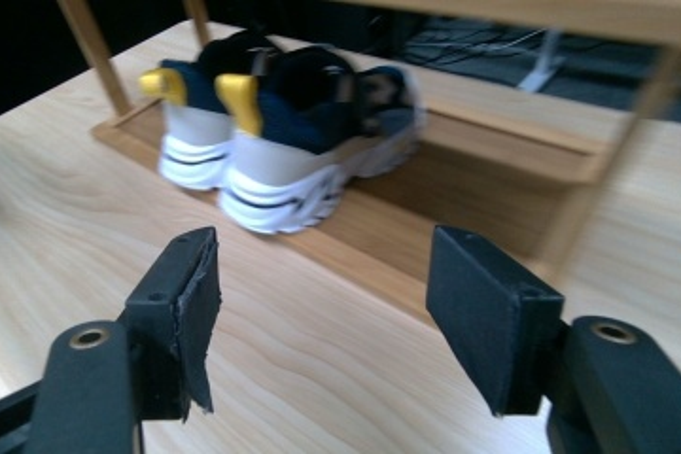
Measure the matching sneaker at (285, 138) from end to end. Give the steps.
Physical span ≈ 20.1 cm
Edge pixels: (168, 117), (402, 160)
Span in pixels = √((402 − 168)² + (160 − 117)²) = 238 px
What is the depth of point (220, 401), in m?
0.243
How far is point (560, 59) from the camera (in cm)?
159.8
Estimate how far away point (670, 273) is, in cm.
25.9
